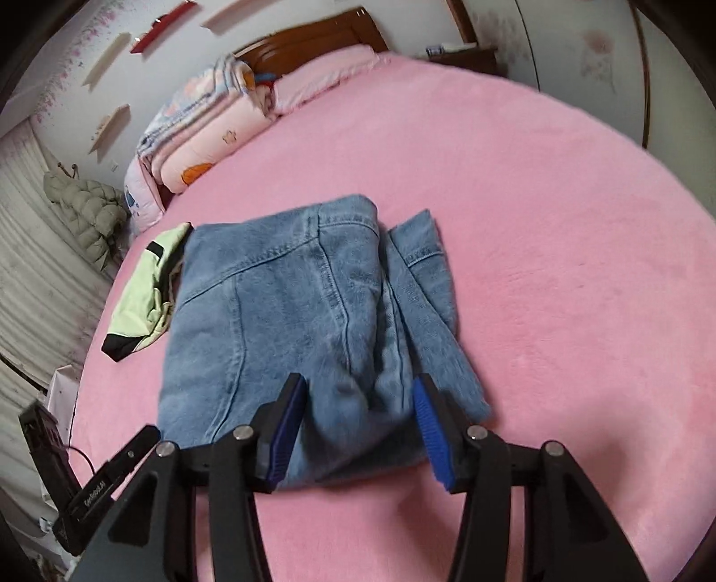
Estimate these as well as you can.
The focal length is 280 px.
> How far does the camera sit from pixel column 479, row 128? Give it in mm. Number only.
314
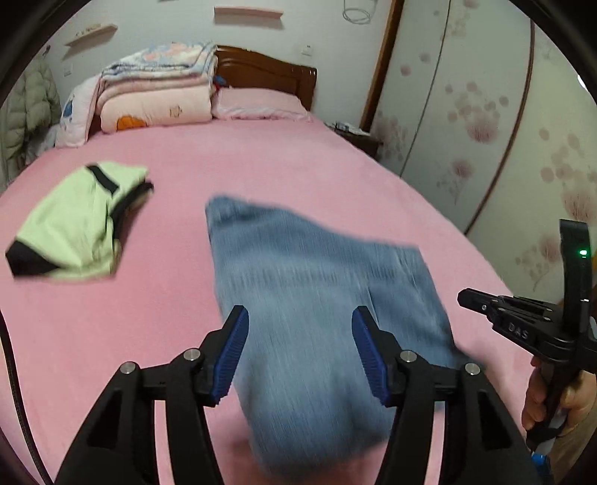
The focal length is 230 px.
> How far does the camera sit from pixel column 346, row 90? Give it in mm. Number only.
1586
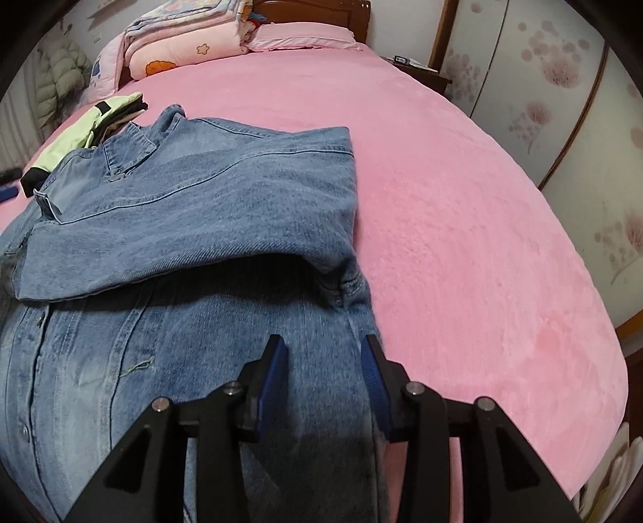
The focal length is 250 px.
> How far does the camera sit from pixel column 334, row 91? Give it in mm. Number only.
397
